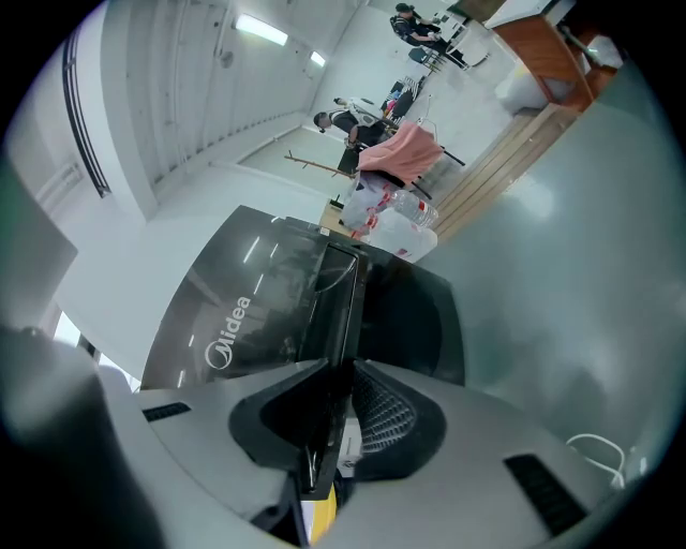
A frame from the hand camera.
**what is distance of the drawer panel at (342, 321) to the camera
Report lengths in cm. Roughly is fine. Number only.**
12

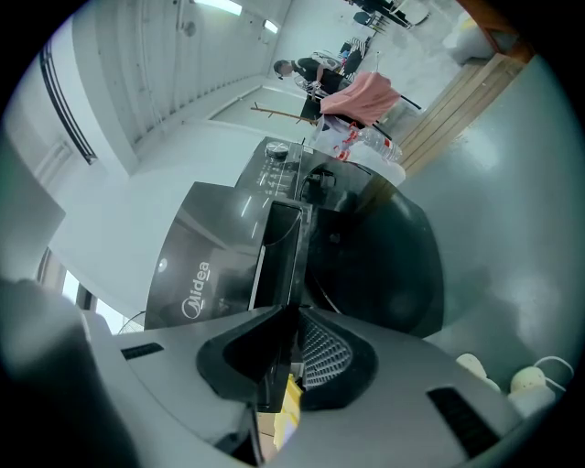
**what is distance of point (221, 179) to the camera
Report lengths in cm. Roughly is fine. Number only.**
119

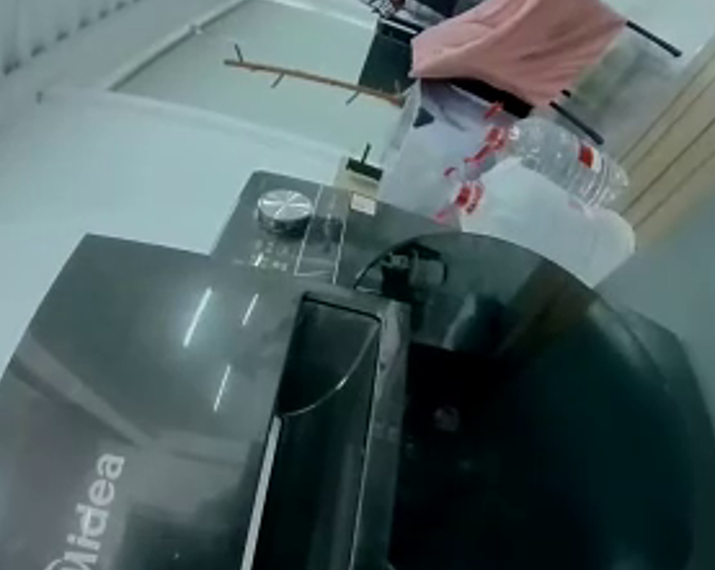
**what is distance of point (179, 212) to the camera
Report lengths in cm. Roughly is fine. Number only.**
152

